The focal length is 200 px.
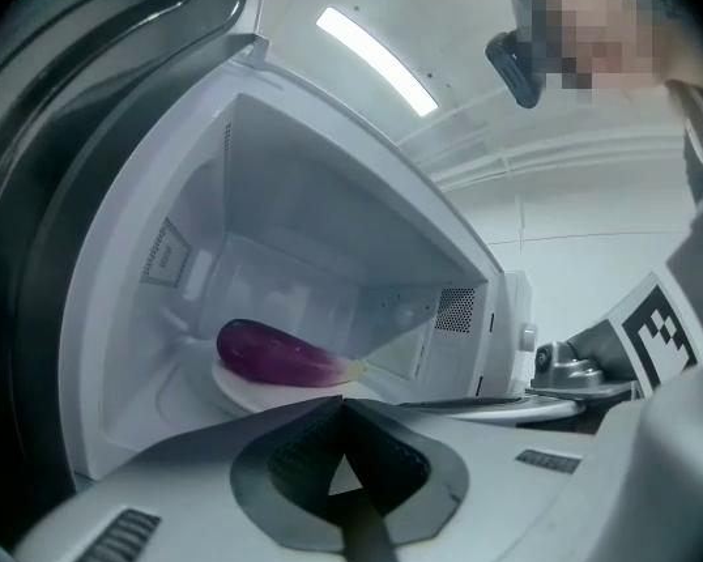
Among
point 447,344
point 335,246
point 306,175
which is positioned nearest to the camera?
point 306,175

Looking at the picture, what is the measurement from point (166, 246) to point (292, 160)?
0.420 ft

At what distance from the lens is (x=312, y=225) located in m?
0.21

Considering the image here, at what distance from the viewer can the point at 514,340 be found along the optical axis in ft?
0.63

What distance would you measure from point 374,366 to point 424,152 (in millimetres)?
2979

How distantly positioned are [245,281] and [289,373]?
220 millimetres

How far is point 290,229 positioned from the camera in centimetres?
23.9

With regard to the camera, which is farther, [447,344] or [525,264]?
[525,264]

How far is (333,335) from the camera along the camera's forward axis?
15.34 inches

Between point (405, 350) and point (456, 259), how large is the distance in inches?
5.83

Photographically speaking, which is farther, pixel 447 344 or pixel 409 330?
pixel 409 330

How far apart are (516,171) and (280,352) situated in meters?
2.49

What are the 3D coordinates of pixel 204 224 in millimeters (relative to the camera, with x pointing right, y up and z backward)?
(-157, 64, -181)

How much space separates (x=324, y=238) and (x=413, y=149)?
9.749ft

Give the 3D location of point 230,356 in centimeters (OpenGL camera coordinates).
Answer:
(-9.4, -5.7, -13.1)

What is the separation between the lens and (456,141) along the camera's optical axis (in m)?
2.03

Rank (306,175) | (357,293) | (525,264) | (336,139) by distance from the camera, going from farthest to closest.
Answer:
(525,264) > (357,293) > (306,175) > (336,139)

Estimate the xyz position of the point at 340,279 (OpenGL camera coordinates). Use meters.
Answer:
(-0.022, 0.004, -0.392)

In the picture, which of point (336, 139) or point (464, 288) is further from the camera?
point (464, 288)

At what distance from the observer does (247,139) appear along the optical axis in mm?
104

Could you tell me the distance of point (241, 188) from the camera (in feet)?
0.54

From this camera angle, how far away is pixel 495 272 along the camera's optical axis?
0.22 m

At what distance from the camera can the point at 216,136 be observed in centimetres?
8.2
